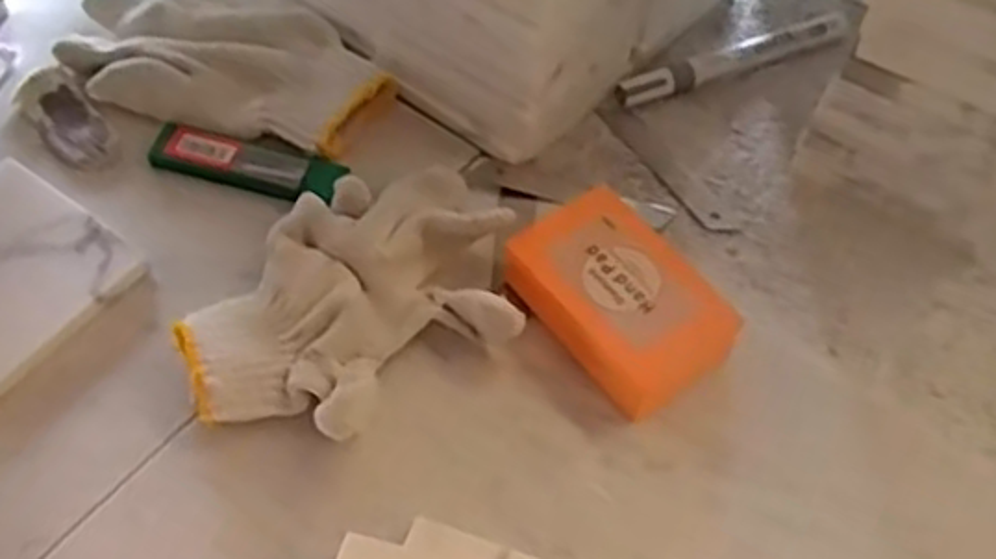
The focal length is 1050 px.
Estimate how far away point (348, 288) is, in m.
0.446
